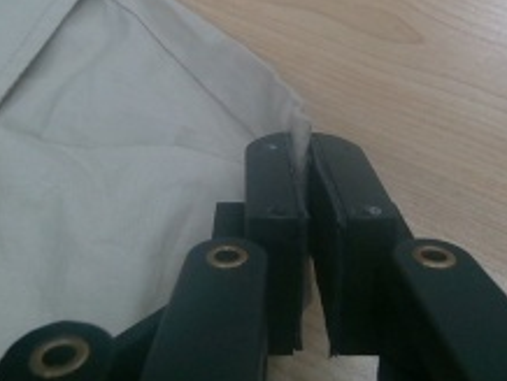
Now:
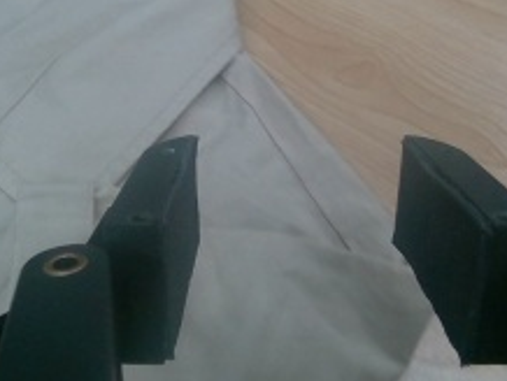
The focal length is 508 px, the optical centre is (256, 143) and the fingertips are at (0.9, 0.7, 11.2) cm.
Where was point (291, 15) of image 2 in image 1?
out of view
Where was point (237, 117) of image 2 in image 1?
[119, 28]
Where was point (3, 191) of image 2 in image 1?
out of view
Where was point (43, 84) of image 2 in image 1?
out of view
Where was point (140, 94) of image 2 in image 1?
[1, 15]
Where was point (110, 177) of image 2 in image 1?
out of view
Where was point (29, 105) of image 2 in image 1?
out of view
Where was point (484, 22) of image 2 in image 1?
out of view
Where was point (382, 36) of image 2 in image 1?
out of view
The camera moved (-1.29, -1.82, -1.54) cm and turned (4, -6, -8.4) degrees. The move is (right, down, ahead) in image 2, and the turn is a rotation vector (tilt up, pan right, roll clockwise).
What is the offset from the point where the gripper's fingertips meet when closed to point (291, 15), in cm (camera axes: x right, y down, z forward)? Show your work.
Match in image 1: out of view, so can't triangulate
Depth by eye ≈ 19.9 cm
Right of the camera = (x - centre x) · depth / focal length = (291 - 256) · 19.9 / 508 = 1.4 cm
Down from the camera = (y - centre y) · depth / focal length = (15 - 143) · 19.9 / 508 = -5.0 cm
Offset = (right, down, depth) - fingertips = (1.4, -5.0, 19.9) - (0.9, 0.7, 11.2) = (0.5, -5.7, 8.7) cm
Between the fingers? no
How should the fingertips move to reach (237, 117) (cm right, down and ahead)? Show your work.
Match in image 1: (119, 28)
Lens distortion: small
Corrected for the turn = (119, 28) rotated by (-4, 6, 8.4) degrees = (191, 52)
Shift in y = 52 - 117 = -65 px
Pixels from centre = 52 - 143 = -91 px
Depth = (focal length · move down - pixels from centre · move ahead) / shift = (508 · (-1.82) - (-91) · (-1.54)) / (-65) = (-924.56 - 140.14) / (-65) = -1064.7 / (-65) = 16.4 cm
Right of the camera = (x - centre x) · depth / focal length = (237 - 256) · 16.4 / 508 = -0.6 cm
Down from the camera = (y - centre y) · depth / focal length = (117 - 143) · 16.4 / 508 = -0.8 cm
Offset = (right, down, depth) - fingertips = (-0.6, -0.8, 16.4) - (0.9, 0.7, 11.2) = (-1.5, -1.5, 5.2) cm
Between the fingers? no
